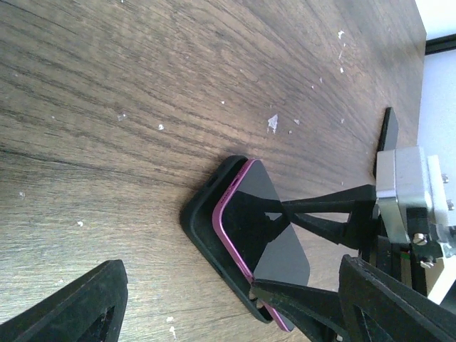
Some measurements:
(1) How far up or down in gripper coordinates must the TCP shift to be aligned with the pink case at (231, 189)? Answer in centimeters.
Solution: Down 2.2cm.
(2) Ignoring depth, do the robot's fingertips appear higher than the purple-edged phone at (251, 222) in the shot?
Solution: No.
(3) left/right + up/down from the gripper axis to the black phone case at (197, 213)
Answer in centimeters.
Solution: Left 2.3cm, down 2.9cm.
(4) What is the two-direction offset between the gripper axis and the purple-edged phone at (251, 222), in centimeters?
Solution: Right 1.5cm, down 5.1cm.
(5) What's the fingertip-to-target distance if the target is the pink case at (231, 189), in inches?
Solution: About 4.2in.
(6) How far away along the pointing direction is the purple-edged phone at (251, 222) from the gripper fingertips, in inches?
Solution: About 4.1in.
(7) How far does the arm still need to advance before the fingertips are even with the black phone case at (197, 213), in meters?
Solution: About 0.083m.
